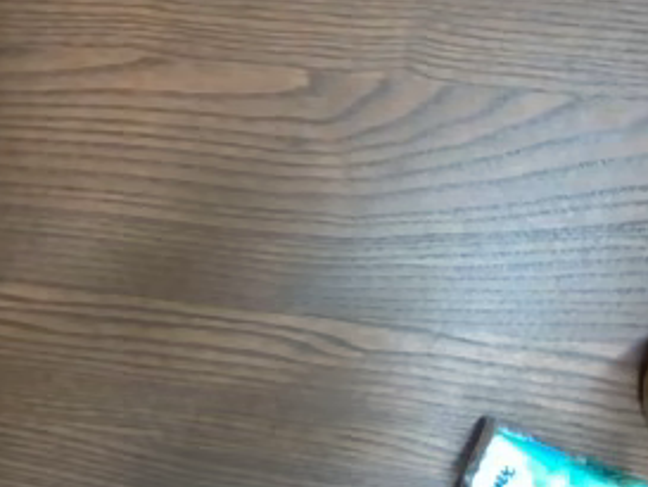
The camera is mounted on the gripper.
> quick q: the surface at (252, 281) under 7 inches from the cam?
no
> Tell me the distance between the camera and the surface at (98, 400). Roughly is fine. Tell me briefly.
I'd say 15 inches.
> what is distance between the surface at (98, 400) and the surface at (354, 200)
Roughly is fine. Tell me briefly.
That's roughly 6 inches.
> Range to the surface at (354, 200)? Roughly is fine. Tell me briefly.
About 15 inches from the camera.
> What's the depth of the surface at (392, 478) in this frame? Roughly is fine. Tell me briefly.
I'd estimate 15 inches.
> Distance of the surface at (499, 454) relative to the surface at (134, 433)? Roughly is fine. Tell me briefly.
roughly 7 inches
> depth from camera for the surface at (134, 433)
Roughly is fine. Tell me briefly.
15 inches from the camera.
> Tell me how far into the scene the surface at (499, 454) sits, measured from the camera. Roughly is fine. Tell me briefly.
Close to 14 inches.
